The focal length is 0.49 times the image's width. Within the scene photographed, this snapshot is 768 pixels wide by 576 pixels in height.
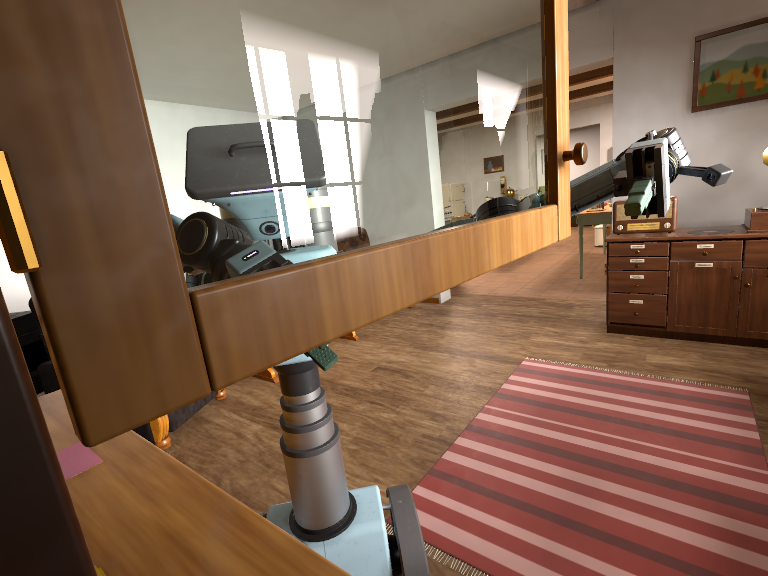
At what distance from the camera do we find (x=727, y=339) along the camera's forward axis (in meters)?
2.680

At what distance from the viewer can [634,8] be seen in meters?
2.895

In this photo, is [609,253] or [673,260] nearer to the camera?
[673,260]

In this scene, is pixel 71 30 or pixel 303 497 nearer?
pixel 71 30

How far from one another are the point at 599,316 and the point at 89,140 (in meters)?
3.965

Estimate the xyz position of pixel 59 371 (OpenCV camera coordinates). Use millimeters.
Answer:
(-118, 30, 142)

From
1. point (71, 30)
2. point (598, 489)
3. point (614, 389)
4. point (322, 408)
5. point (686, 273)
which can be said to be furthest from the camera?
point (686, 273)

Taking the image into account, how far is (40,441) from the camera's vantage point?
0.215 ft

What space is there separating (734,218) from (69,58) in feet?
12.554

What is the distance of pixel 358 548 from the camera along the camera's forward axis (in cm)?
105.7

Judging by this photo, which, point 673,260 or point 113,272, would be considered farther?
point 673,260

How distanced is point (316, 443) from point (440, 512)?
824 mm

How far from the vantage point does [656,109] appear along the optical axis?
2959mm

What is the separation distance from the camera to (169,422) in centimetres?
226.0

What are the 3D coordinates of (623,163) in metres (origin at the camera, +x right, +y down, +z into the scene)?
(0.421, -0.219, 0.683)

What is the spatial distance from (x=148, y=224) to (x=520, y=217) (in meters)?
0.368

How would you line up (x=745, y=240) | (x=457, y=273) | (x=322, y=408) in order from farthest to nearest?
(x=745, y=240), (x=322, y=408), (x=457, y=273)

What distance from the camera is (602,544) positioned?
1.331 m

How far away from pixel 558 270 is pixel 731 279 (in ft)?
9.788

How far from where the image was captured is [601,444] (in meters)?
1.828

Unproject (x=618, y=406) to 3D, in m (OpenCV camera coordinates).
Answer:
(1.272, 0.643, 2.111)

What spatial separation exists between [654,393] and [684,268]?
1.046 m

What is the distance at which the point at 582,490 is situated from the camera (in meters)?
1.572
